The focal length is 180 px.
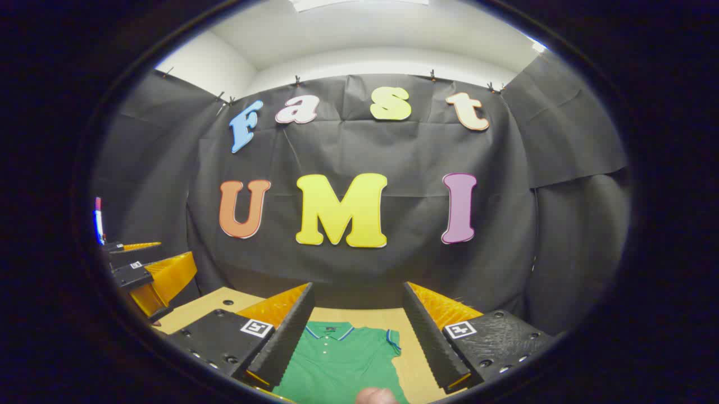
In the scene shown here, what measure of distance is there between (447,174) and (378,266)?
1.664 feet

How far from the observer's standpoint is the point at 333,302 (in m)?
0.660

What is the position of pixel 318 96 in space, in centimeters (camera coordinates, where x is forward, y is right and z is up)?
(80.1, -23.5, 69.8)

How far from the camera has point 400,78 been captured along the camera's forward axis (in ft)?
2.631

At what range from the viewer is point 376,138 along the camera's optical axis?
2.413ft

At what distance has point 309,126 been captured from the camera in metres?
0.749

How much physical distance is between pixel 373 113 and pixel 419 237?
68.0 cm

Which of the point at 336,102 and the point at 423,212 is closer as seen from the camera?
the point at 423,212

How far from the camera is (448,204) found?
65.2cm

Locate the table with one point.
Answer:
(413, 359)

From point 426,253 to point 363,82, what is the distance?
1055 millimetres

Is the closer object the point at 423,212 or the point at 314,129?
the point at 423,212

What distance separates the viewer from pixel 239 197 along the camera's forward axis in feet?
2.295

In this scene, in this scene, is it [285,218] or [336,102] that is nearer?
[285,218]

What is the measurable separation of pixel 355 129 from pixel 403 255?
64.1 centimetres

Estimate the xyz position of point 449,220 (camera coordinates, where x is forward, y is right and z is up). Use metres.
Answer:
(0.641, 0.349, -0.060)

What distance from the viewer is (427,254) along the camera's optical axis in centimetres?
64.7

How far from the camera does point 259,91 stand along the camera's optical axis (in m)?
0.860
